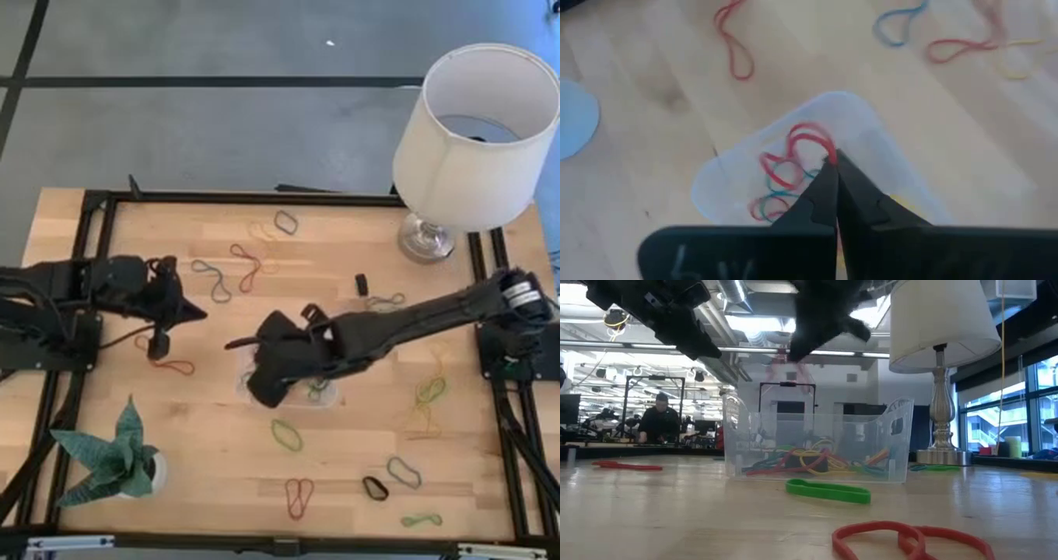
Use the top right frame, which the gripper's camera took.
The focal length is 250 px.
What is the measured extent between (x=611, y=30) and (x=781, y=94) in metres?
0.238

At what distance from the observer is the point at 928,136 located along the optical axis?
0.829 feet

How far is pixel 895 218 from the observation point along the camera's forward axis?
0.063 m

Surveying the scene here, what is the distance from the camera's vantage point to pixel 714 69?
0.949ft

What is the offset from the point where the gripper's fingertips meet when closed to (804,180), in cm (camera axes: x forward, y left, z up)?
(13.9, 1.4, -2.2)

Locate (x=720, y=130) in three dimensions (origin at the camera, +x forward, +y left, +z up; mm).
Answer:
(269, 93, 9)

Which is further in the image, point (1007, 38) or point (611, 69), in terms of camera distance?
point (611, 69)

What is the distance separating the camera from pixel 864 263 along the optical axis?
0.065 m

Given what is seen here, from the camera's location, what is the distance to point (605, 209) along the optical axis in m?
0.255

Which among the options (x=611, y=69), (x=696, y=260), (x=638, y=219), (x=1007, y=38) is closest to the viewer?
(x=696, y=260)

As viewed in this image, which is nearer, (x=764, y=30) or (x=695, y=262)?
(x=695, y=262)

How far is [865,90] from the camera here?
271mm

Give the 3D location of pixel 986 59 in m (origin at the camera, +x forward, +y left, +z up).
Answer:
(0.271, -0.194, 0.086)

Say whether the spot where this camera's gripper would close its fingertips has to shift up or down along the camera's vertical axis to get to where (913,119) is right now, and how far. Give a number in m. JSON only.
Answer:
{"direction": "up", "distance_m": 0.039}

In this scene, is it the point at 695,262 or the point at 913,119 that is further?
the point at 913,119

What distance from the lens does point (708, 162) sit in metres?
0.260

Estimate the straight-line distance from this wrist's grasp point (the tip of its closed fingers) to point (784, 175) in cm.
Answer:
14.7

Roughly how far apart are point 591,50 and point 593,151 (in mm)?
132

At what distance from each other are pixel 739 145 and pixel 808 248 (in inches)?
9.47

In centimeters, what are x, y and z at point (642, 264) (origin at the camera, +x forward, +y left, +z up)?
(3.5, 2.3, -1.7)

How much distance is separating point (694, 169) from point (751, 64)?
0.132m

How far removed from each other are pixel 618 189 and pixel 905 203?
29.0cm

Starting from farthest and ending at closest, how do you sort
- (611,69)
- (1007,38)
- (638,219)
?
(611,69), (1007,38), (638,219)

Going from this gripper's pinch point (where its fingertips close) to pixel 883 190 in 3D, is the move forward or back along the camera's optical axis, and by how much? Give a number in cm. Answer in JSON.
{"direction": "forward", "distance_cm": 13.2}

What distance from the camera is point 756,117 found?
27.0 cm

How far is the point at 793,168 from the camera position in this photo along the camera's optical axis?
0.828ft

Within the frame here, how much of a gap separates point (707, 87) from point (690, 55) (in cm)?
5.1
